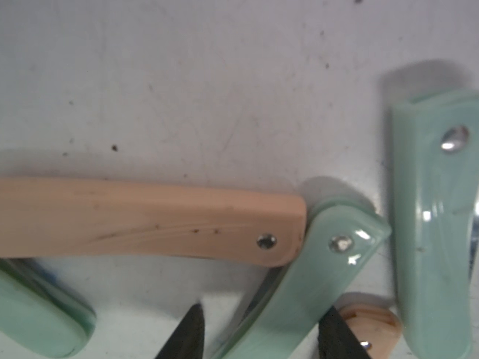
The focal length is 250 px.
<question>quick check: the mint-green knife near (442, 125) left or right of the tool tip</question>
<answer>right</answer>
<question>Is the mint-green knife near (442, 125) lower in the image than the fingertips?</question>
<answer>no</answer>
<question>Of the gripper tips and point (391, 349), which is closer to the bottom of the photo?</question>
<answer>point (391, 349)</answer>
